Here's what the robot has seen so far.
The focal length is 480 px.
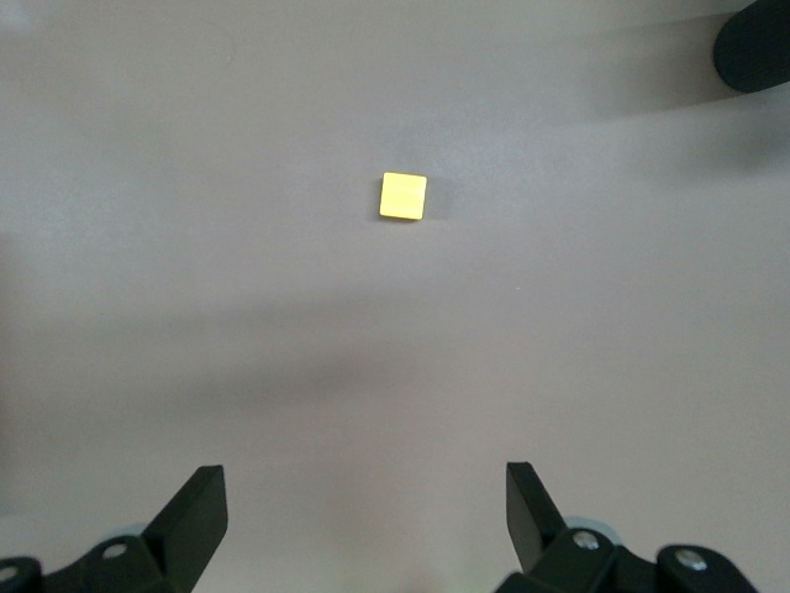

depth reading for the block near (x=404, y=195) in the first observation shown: 56 cm
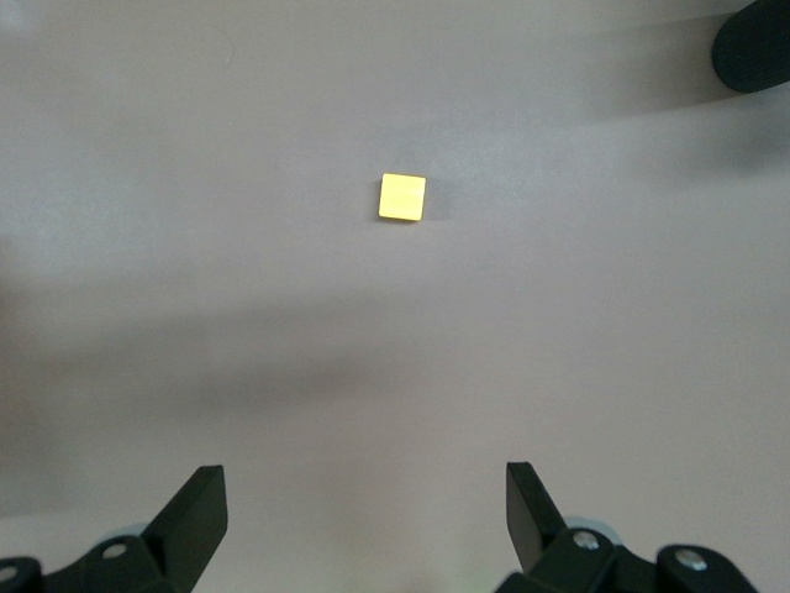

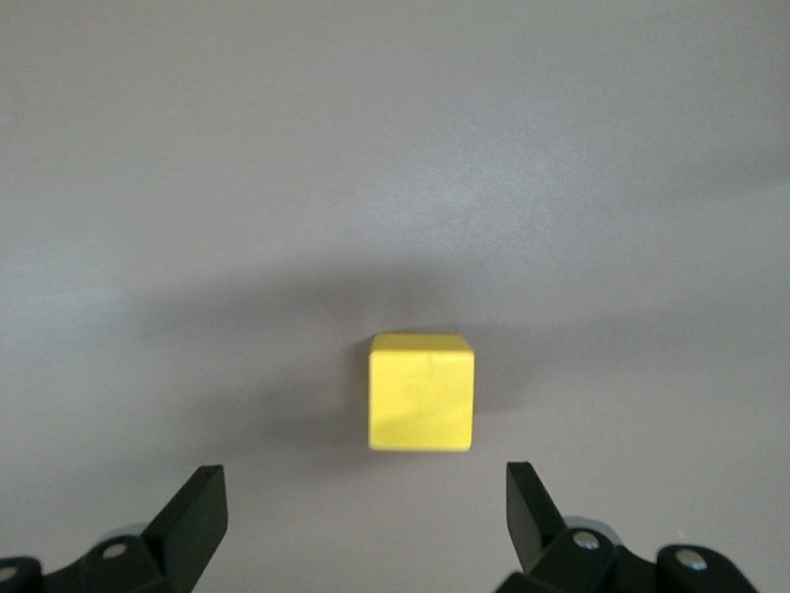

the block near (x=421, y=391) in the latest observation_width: 5 cm
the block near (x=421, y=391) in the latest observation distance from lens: 23 cm
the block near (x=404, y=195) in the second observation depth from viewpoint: 56 cm
